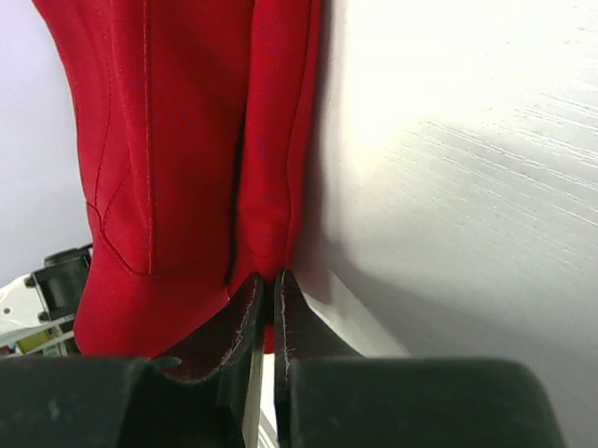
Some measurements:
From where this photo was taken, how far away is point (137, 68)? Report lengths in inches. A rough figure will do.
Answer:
5
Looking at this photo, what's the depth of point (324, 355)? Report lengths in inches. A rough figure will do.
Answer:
3
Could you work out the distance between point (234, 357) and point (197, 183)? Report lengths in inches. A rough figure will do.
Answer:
3
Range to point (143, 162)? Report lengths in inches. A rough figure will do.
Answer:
5
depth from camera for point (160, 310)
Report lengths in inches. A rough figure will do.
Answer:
6
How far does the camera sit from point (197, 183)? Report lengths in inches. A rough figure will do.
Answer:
6
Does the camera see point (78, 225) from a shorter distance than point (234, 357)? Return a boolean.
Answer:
false
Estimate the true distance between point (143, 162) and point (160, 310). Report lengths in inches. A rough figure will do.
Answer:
2
